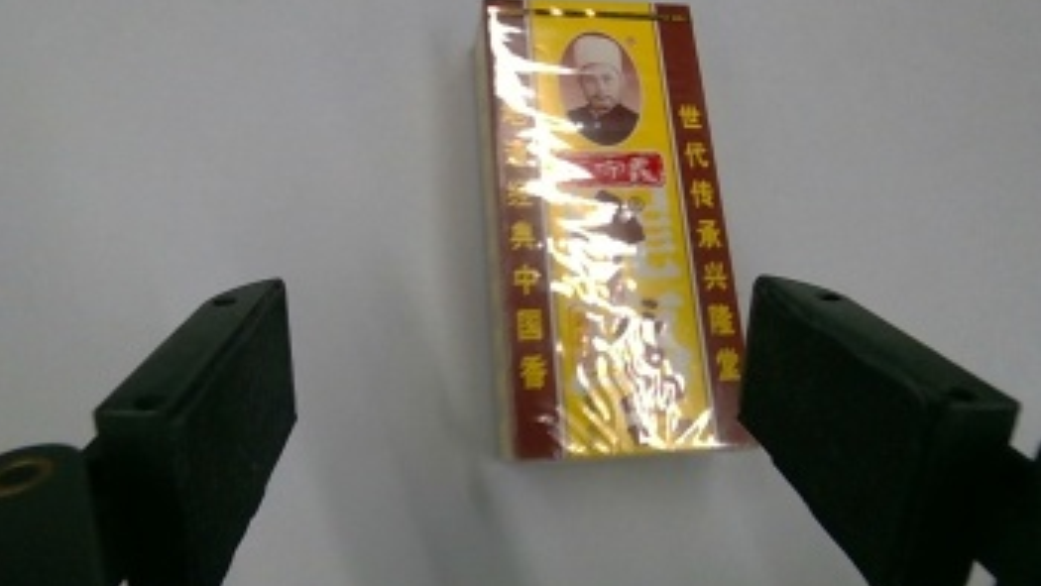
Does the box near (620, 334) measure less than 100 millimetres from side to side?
yes
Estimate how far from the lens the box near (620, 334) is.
15.9 centimetres
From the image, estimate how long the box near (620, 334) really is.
12.3 centimetres
